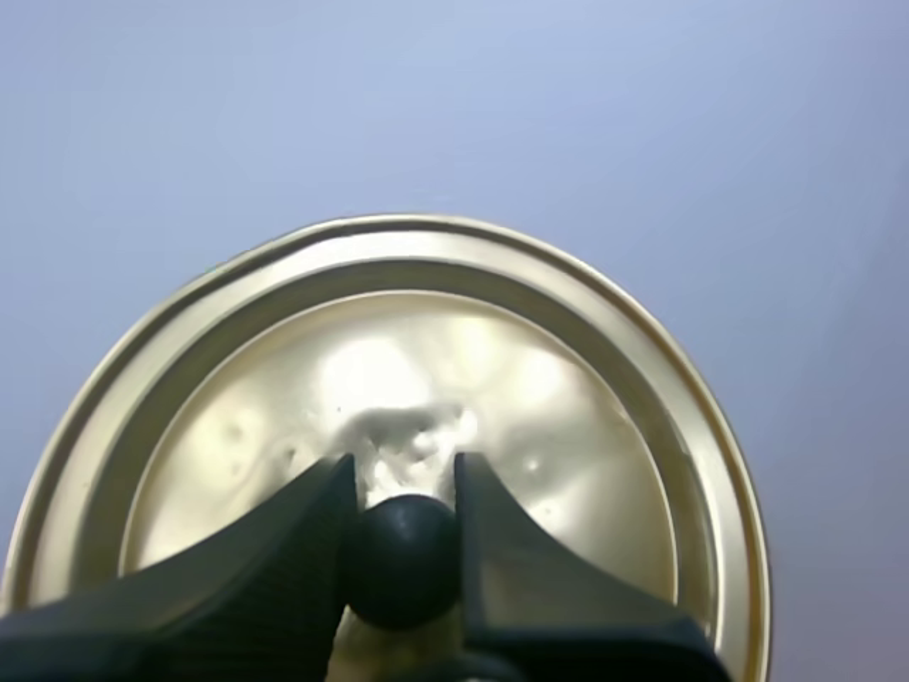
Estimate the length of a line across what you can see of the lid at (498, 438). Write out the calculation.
Actual size ≈ 16.3 cm
Endpoints: (77, 398), (741, 462)
Apparent size = √((741 − 77)² + (462 − 398)²) = 667 px
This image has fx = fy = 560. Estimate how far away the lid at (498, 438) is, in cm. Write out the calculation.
Distance from the camera = focal length × actual size ÷ apparent size = 560 × 16.3 ÷ 667 = 13.7 cm
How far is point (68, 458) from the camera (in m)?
0.129
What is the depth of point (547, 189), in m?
0.354
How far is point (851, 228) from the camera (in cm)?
40.6
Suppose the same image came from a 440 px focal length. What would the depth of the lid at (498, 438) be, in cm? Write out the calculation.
Distance from the camera = focal length × actual size ÷ apparent size = 440 × 16.3 ÷ 667 = 10.8 cm
